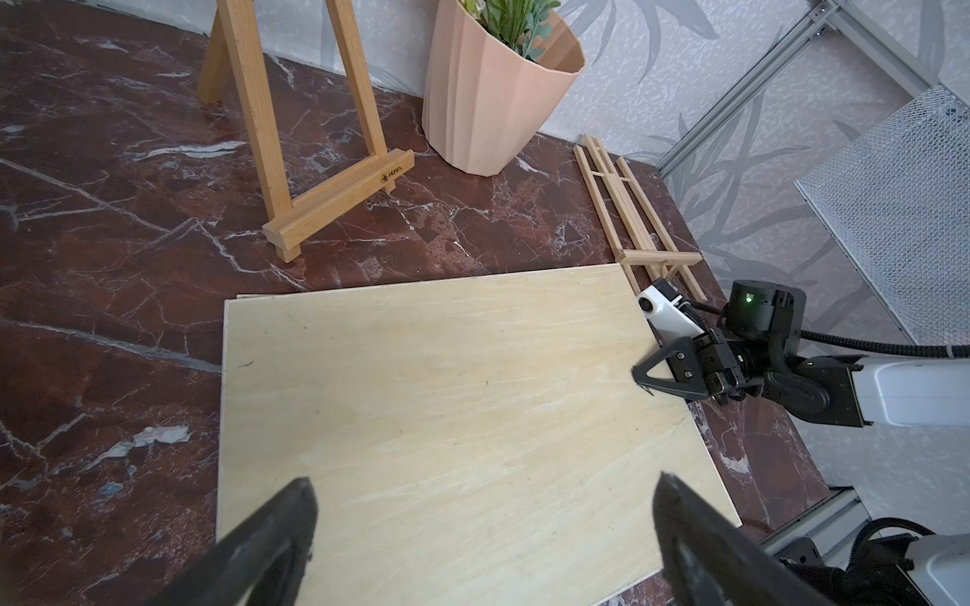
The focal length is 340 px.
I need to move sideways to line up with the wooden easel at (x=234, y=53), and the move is 179 mm to the left.
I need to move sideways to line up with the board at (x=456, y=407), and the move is 25 mm to the left.
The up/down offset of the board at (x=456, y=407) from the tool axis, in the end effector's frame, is 146 mm down.
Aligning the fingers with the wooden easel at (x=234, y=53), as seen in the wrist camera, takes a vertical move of 127 mm up.
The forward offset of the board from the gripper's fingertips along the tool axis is 187 mm.
